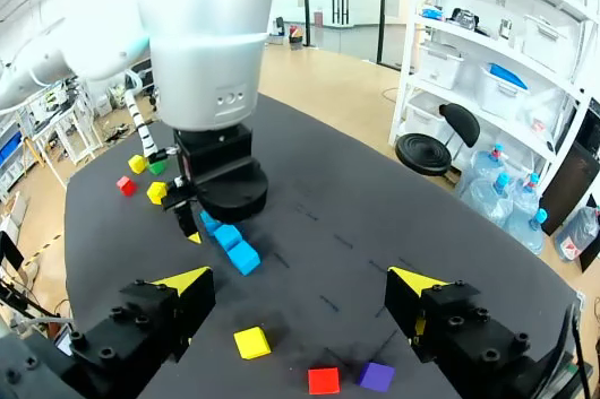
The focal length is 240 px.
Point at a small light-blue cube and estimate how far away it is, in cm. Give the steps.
Location: (241, 254)
Edge pixels: (235, 246), (254, 269)
Apparent span = √((254 − 235)² + (269 − 246)²) = 30 px
Physical span ≈ 3.9 cm
Depth = focal length × physical span ÷ apparent span = 240 × 3.9 ÷ 30 = 31.2 cm
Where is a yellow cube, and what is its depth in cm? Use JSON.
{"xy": [251, 343], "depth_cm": 21.4}
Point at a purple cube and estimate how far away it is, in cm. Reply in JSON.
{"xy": [377, 375], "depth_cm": 18.4}
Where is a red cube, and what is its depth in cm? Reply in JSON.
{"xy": [322, 379], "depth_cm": 18.6}
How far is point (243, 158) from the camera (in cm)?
24.1
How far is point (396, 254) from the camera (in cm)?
32.0
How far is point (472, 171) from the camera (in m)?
1.036
